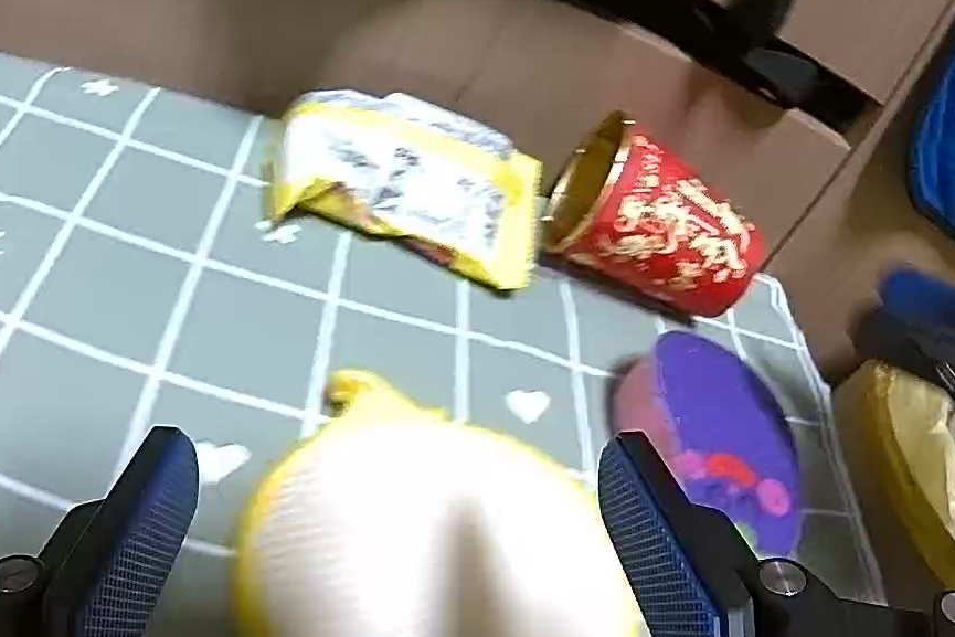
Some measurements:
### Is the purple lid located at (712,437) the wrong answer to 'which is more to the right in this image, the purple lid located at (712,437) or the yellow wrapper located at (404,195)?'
no

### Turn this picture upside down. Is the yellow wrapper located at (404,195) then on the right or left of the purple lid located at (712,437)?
right

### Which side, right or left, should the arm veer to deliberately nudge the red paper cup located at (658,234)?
right

